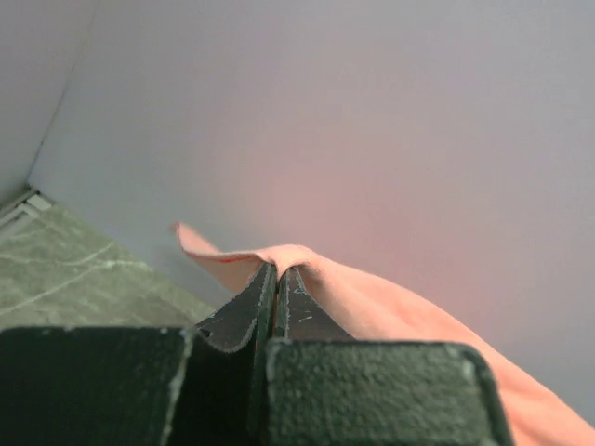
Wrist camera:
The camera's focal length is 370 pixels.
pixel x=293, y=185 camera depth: 534 millimetres.
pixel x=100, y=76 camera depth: 493 millimetres.
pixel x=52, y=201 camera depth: 626 millimetres.
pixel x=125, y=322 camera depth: 582 millimetres.
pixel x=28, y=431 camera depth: 29 millimetres.
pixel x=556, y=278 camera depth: 542 millimetres.
